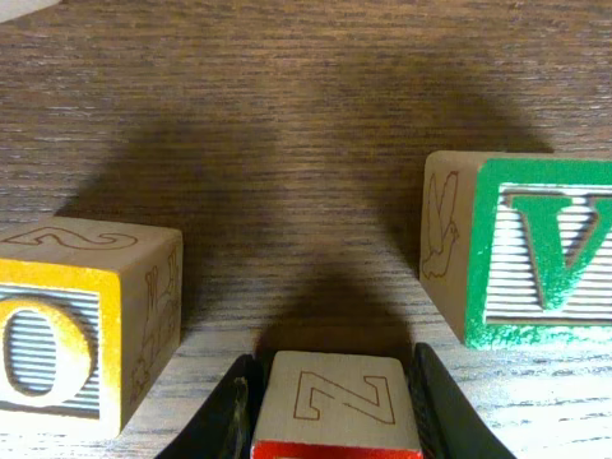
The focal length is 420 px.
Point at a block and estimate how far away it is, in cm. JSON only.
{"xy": [52, 292], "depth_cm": 6.4}
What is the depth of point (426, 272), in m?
0.09
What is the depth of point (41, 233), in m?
0.08
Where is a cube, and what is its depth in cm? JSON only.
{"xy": [337, 413], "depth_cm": 7.6}
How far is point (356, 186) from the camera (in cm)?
9.0
